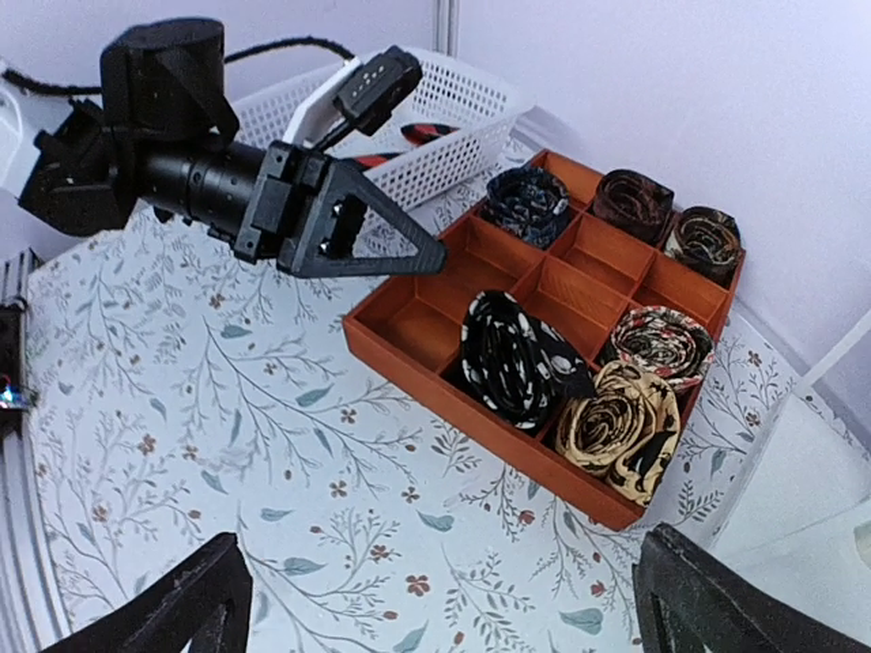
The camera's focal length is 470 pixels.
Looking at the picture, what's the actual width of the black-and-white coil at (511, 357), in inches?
3 in
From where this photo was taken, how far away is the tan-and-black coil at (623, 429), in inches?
12 in
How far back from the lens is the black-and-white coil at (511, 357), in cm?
33 cm
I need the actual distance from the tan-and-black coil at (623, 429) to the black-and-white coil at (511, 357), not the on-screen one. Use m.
0.10 m
